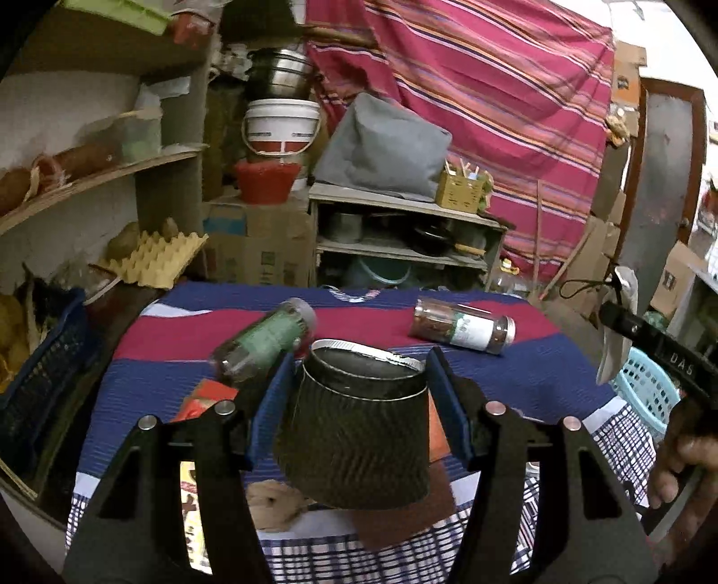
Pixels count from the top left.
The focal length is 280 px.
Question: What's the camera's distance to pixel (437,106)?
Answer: 105.9cm from the camera.

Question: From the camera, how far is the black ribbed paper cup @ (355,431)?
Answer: I'd estimate 9.0cm.

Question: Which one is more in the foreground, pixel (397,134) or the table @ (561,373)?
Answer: Closer: the table @ (561,373)

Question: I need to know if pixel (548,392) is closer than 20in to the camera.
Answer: yep

